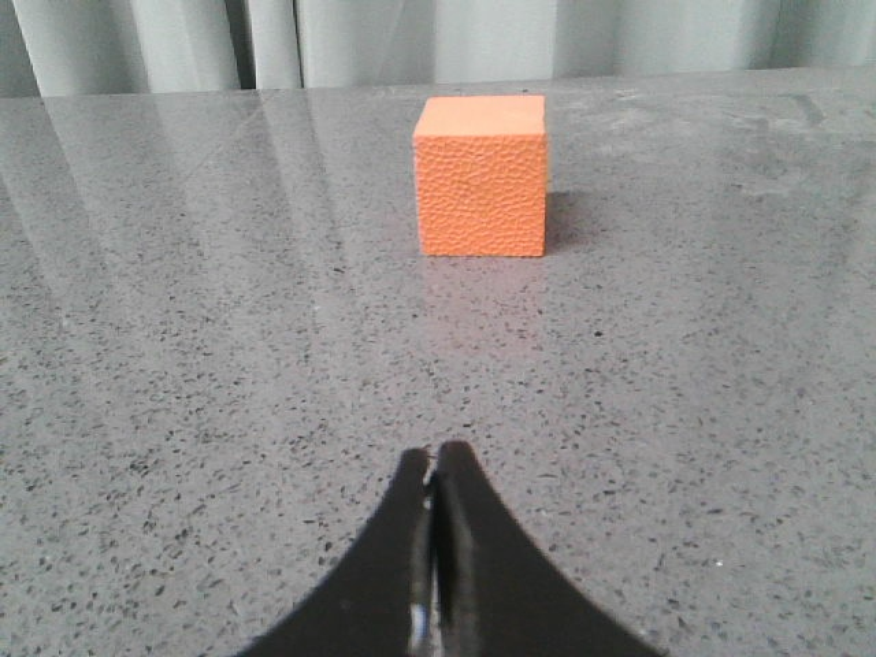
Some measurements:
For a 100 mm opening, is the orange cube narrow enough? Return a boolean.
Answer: true
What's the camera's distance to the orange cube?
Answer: Looks like 303 mm.
